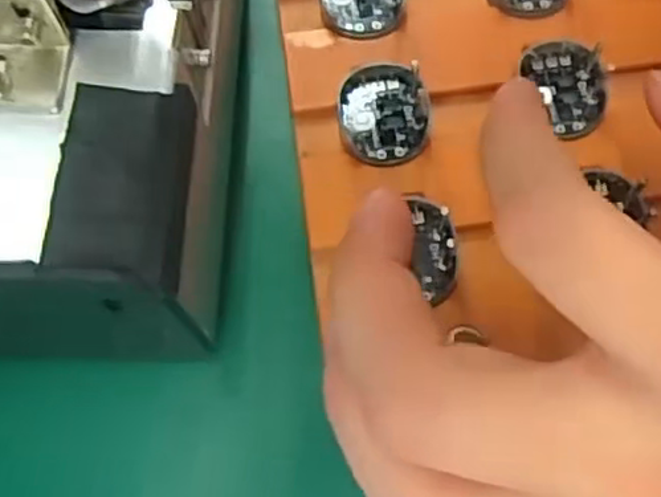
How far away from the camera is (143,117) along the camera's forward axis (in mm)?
162

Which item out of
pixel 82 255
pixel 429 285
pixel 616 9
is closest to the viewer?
pixel 82 255

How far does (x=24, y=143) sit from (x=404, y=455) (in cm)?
9.0

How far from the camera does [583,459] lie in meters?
0.151

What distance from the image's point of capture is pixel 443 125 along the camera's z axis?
233 mm

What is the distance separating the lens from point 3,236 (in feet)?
0.518

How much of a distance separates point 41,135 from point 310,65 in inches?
3.70

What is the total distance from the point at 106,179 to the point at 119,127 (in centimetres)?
1.0

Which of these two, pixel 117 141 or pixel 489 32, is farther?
pixel 489 32

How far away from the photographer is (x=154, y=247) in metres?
0.157

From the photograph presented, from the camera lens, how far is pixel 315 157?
23.1 cm

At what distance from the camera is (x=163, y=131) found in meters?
0.163

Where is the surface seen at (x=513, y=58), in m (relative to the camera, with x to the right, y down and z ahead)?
(0.053, -0.054, 0.236)

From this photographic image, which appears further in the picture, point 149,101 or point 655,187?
point 655,187

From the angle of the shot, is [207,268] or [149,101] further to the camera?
[207,268]

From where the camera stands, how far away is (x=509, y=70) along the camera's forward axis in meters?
0.235

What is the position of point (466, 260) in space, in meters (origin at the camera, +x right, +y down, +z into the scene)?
(0.036, 0.003, 0.220)

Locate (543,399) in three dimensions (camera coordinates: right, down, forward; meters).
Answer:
(0.038, 0.027, 0.151)

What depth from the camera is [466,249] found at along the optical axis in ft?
0.726

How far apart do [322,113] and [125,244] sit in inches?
3.65

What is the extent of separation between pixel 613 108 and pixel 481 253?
0.059 meters

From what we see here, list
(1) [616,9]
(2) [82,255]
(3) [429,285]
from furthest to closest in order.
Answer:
(1) [616,9] → (3) [429,285] → (2) [82,255]

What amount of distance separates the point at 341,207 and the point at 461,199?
0.032 m
